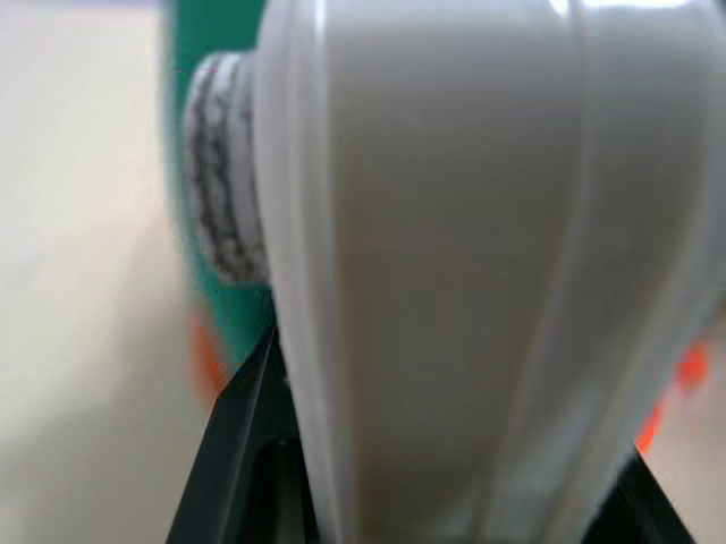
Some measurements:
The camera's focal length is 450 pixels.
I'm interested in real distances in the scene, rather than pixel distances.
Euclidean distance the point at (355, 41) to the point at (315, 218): 34 mm.
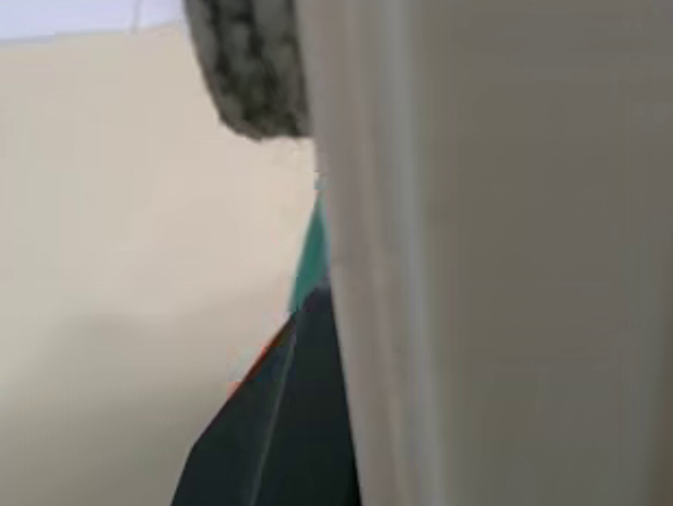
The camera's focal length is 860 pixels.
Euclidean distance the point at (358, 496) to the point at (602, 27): 38 mm.
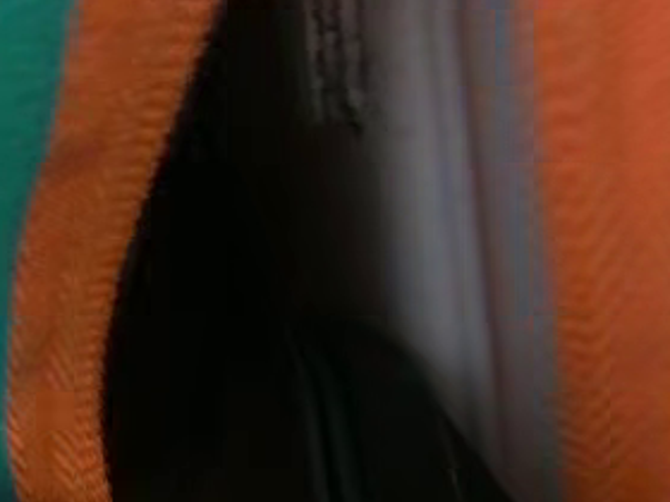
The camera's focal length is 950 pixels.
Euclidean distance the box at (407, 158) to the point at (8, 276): 32 mm.
